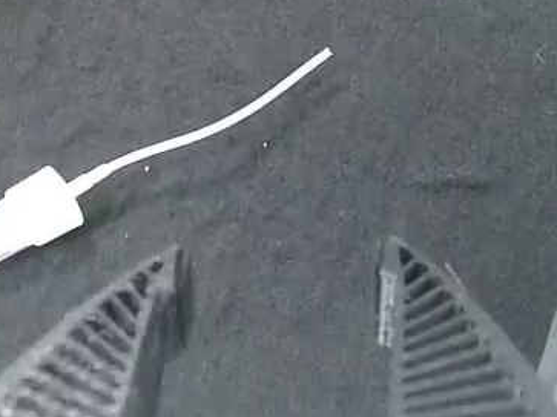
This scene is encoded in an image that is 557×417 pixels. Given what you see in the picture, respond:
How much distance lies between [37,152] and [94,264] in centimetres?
5.4

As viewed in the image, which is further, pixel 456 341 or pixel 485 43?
pixel 485 43

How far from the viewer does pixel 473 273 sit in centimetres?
24.5

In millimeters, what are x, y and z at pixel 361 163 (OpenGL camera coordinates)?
(31, 17, -260)

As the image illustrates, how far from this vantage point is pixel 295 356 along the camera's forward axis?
239 mm

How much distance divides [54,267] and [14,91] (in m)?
0.080

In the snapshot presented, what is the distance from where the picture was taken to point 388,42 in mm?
277

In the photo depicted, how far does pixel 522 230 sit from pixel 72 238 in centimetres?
16.3

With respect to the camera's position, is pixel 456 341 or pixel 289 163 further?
pixel 289 163

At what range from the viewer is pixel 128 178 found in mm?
266

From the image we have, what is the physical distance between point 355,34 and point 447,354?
0.198 metres

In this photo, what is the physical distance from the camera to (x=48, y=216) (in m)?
0.249

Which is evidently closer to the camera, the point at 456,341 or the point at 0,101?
the point at 456,341

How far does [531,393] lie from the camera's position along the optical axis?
9.8 cm

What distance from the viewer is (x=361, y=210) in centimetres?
25.4

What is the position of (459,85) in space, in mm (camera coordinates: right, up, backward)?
(69, 47, -268)

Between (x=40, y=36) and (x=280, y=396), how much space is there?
17.9 centimetres

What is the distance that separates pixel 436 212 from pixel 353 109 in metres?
0.050

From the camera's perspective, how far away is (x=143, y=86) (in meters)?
0.278

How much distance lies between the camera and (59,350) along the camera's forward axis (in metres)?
0.103

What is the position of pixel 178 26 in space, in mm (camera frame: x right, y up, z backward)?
(-42, 76, -287)
